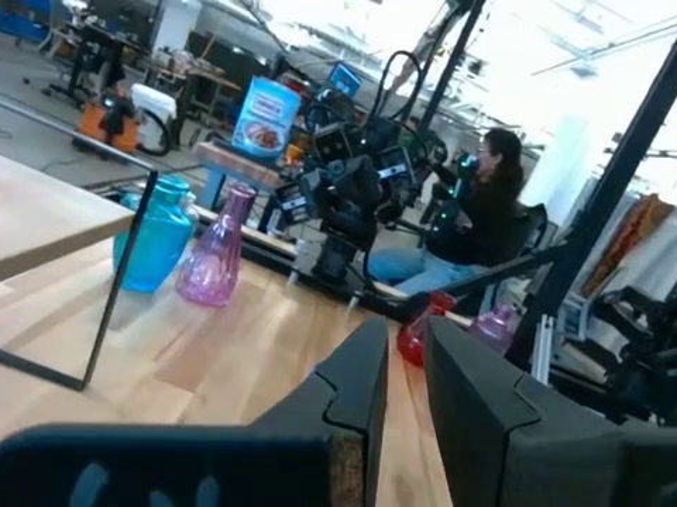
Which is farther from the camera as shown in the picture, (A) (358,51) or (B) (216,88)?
(B) (216,88)

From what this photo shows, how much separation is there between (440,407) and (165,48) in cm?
560.1

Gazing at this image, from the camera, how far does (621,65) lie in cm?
410.5

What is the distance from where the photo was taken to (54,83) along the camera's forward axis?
4531 mm

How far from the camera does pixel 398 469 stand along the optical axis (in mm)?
409

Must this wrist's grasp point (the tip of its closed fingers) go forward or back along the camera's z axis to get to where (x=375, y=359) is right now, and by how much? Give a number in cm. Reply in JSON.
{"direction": "back", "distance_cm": 2.9}

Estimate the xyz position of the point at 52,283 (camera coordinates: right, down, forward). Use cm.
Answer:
(-28.5, 3.1, 47.3)

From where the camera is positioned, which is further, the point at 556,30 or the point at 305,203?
the point at 556,30

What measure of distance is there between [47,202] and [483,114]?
15.624ft

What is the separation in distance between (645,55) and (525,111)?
1.129m

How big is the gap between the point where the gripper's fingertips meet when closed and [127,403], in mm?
324

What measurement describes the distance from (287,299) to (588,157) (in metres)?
4.241

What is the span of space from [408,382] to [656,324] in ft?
1.793

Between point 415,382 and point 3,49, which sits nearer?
point 415,382

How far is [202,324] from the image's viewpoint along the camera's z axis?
1.692 ft

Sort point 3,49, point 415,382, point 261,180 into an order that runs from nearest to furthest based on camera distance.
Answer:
point 415,382 → point 261,180 → point 3,49

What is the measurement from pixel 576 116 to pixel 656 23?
105.0 cm

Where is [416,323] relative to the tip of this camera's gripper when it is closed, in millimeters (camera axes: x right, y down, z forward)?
(95, 80, 543)

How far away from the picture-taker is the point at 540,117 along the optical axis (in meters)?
4.511

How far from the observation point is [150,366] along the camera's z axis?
0.411m

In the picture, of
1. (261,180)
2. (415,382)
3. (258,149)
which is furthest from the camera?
(258,149)

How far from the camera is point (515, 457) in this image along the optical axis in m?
0.056

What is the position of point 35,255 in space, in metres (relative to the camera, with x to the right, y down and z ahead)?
(-0.143, 0.001, 0.224)

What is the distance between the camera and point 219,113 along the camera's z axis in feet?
16.610

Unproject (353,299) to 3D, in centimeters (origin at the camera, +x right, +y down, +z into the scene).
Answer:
(2.6, 7.6, 76.0)

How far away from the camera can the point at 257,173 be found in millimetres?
1820

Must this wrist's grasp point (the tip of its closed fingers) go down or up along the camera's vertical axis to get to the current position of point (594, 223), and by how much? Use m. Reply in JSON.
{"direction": "up", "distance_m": 0.070}
